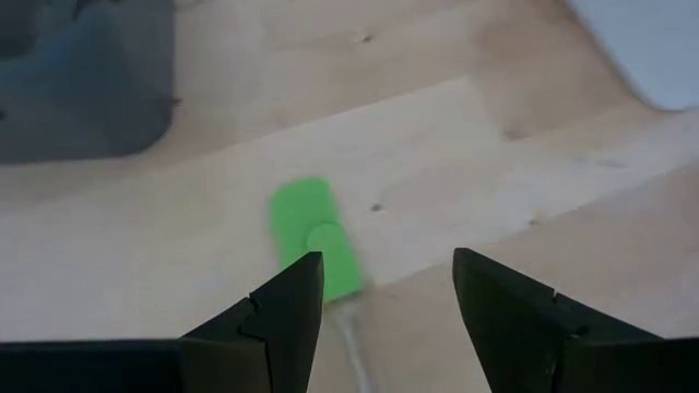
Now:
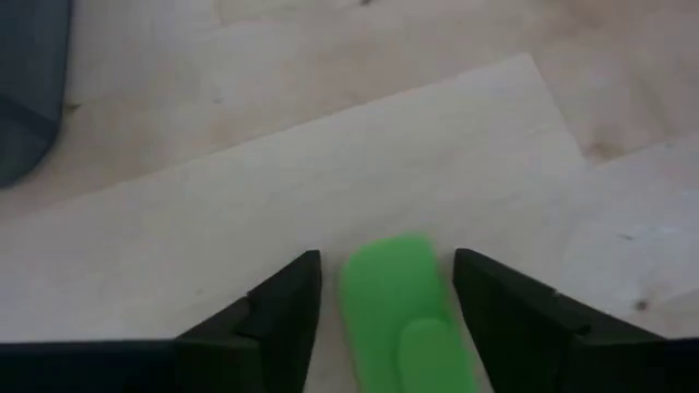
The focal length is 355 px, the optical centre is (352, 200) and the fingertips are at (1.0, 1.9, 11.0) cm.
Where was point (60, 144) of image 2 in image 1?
[171, 126]
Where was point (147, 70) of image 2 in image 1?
[223, 81]
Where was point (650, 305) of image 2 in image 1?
[539, 222]
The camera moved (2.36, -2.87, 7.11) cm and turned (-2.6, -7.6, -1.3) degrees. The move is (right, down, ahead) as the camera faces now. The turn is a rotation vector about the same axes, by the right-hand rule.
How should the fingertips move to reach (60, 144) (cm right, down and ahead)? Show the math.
In image 1: (171, 126)
Lens distortion: small
Without the rotation = (171, 126) rotated by (2.6, 7.6, 1.3) degrees = (227, 110)
Disparity in x = 227 - 60 = 167 px
Pixels from centre = 227 - 352 = -125 px
Depth = (focal length * move right - pixels from centre * move ahead) / disparity = (355 * 2.36 - (-125) * 7.11) / 167 = (837.8 - (-888.75)) / 167 = 1726.55 / 167 = 10.3 cm
Right of the camera: about -8.6 cm
Down from the camera: about -1.7 cm
From the fingertips = (right, down, depth) - fingertips = (-8.6, -1.7, 10.3) - (1.0, 1.9, 11.0) = (-9.6, -3.6, -0.7) cm
Between the fingers? no
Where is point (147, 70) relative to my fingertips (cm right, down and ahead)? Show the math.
In image 1: (223, 81)
Lens distortion: small
Without the rotation = (223, 81) rotated by (2.6, 7.6, 1.3) degrees = (275, 65)
Disparity in x = 275 - 147 = 128 px
Pixels from centre = 275 - 352 = -77 px
Depth = (focal length * move right - pixels from centre * move ahead) / disparity = (355 * 2.36 - (-77) * 7.11) / 128 = (837.8 - (-547.47)) / 128 = 1385.27 / 128 = 10.8 cm
Right of the camera = (x - centre x) * depth / focal length = (147 - 352) * 10.8 / 355 = -6.2 cm
Down from the camera = (y - centre y) * depth / focal length = (70 - 200) * 10.8 / 355 = -4.0 cm
From the fingertips = (right, down, depth) - fingertips = (-6.2, -4.0, 10.8) - (1.0, 1.9, 11.0) = (-7.2, -5.9, -0.2) cm
Between the fingers? no
